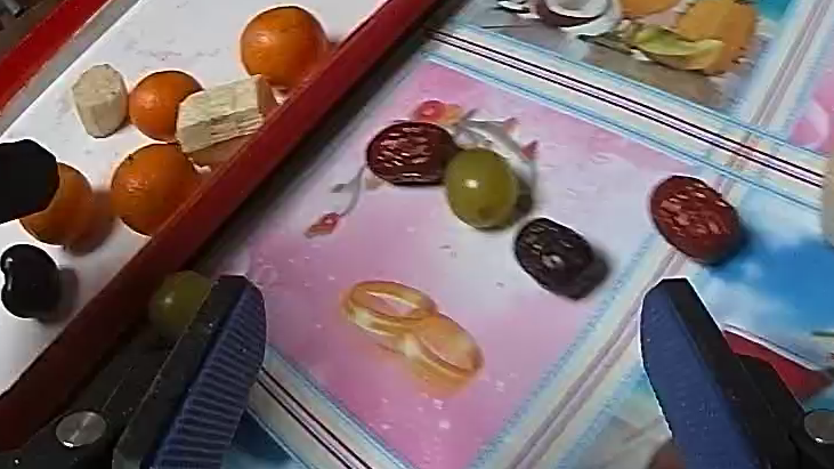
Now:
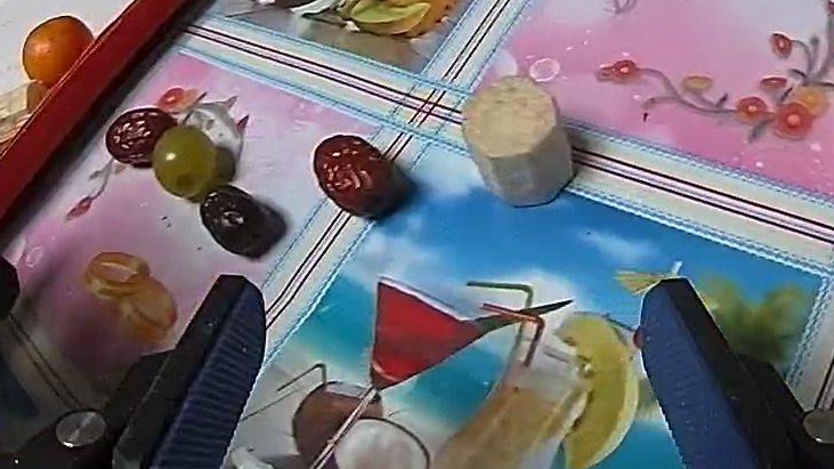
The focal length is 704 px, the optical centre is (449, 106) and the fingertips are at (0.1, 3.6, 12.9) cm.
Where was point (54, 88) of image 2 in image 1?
[294, 88]
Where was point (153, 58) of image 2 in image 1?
[396, 64]
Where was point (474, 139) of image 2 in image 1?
out of view
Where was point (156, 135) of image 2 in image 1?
[444, 156]
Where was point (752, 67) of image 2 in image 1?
out of view
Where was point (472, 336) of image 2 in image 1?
[822, 385]
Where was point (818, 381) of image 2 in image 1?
out of view
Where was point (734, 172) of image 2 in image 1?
out of view
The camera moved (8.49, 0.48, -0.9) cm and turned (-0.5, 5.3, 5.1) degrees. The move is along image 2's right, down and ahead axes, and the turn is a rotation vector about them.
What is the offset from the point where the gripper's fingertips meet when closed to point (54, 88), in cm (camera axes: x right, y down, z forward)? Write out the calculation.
Same point in image 1: (294, 88)
Lens distortion: too large to triangulate
Estimated depth ≈ 26.2 cm
Right of the camera ≈ -16.6 cm
Down from the camera ≈ -0.8 cm
From the fingertips = (right, down, depth) − fingertips = (-16.6, -0.8, 26.2) − (0.1, 3.6, 12.9) = (-16.7, -4.4, 13.3) cm
Between the fingers? no
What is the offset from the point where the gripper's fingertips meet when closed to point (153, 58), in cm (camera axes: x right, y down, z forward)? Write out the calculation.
Same point in image 1: (396, 64)
Lens distortion: too large to triangulate
Estimated depth ≈ 30.6 cm
Right of the camera ≈ -13.8 cm
Down from the camera ≈ -2.2 cm
From the fingertips = (right, down, depth) − fingertips = (-13.8, -2.2, 30.6) − (0.1, 3.6, 12.9) = (-13.9, -5.8, 17.7) cm
Between the fingers? no
